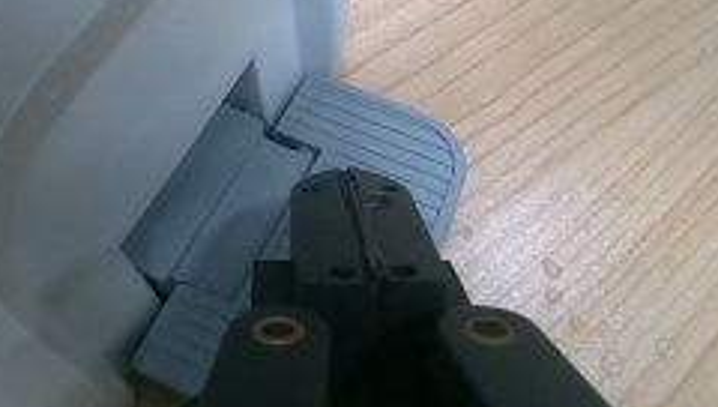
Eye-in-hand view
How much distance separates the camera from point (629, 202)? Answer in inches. It's about 5.2 inches away.
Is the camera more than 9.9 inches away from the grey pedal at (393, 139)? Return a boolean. false
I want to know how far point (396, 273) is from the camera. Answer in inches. 3.2 inches.
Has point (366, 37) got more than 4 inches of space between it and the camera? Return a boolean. true
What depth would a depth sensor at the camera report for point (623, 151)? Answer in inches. Its depth is about 5.5 inches.
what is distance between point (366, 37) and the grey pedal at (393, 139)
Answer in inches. It comes to 1.5 inches.
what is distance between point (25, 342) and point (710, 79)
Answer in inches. ~5.6 inches
